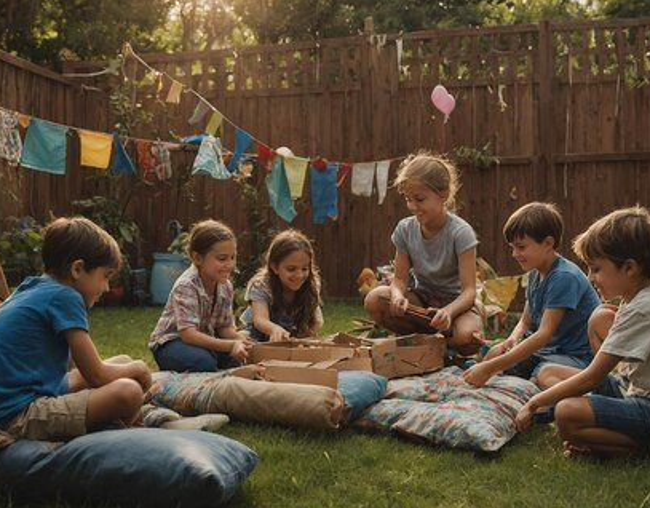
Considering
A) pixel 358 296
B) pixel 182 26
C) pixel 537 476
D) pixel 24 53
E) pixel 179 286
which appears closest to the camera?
pixel 537 476

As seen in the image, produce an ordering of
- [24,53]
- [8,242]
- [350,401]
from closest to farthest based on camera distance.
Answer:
[350,401] < [8,242] < [24,53]

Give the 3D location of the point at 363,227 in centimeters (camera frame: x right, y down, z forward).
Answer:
(41, -28, 801)

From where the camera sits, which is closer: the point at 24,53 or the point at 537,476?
the point at 537,476

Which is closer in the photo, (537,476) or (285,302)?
(537,476)

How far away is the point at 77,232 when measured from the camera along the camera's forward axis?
2.51 meters

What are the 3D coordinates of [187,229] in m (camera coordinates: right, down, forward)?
(-1.57, -0.29, 8.66)

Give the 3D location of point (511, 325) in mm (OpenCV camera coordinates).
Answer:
(1632, 620, 6463)

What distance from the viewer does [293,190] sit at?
7.43 metres

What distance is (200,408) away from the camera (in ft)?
10.5

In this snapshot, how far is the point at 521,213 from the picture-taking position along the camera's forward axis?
3.60 meters

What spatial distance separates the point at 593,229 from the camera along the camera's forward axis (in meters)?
2.72

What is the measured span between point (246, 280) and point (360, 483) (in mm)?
5489

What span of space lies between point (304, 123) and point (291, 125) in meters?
0.15

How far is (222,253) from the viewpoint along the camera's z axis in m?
3.90

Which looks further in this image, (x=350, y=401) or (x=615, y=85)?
(x=615, y=85)

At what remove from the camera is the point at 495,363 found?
3216 mm

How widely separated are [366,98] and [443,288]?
151 inches

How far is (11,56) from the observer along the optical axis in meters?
7.44

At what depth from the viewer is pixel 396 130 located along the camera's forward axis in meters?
7.79

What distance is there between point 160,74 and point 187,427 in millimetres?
5533

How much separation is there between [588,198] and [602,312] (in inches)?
166

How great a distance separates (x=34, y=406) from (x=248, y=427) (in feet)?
3.16
